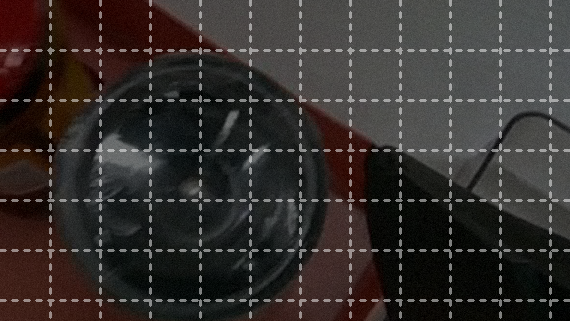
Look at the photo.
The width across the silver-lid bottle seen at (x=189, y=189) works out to 0.061 meters.
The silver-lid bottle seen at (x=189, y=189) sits 0.176 meters from the camera.
